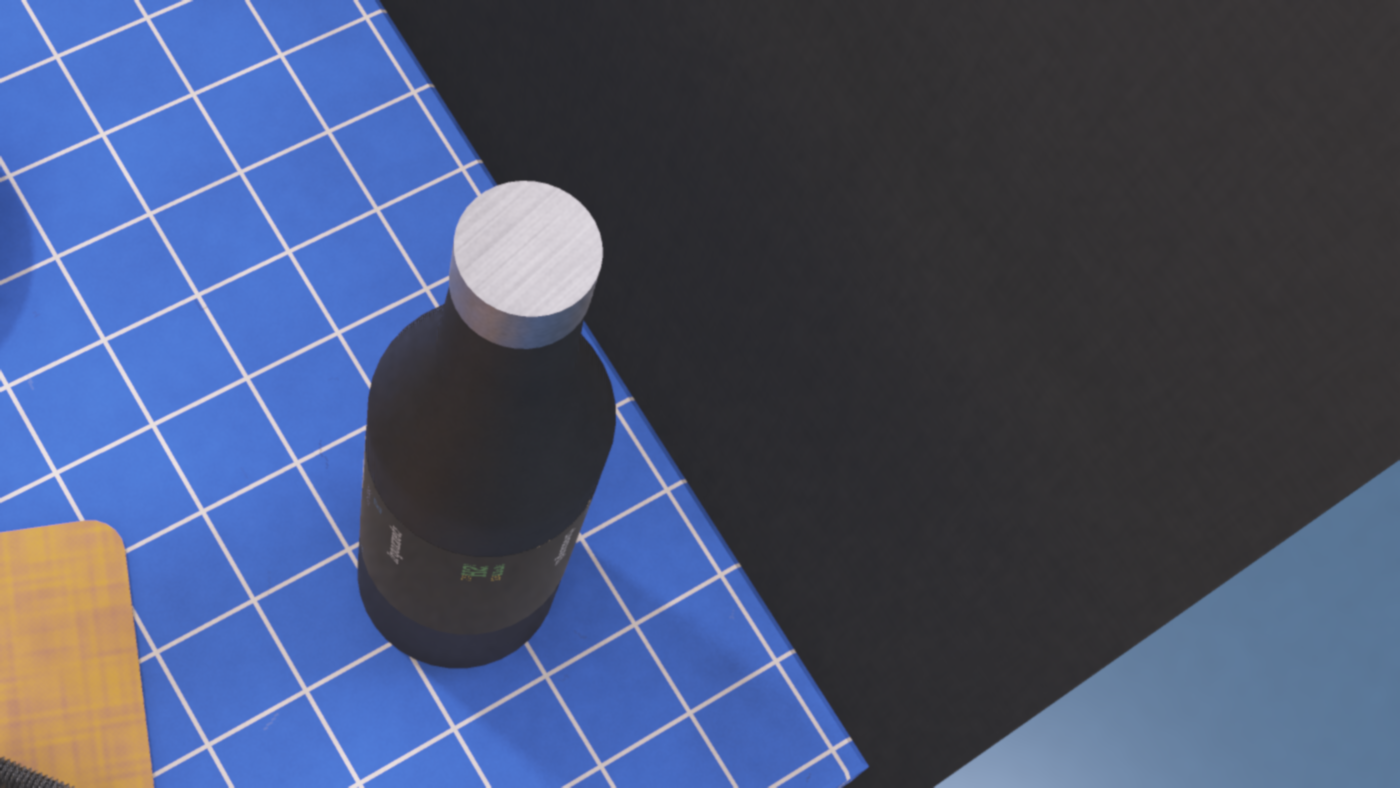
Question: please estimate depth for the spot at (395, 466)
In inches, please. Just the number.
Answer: 19.6

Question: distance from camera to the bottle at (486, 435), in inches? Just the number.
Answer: 18.7

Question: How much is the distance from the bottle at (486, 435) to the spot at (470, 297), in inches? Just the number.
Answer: 2.3

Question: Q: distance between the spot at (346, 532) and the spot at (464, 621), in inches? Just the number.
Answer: 3.0

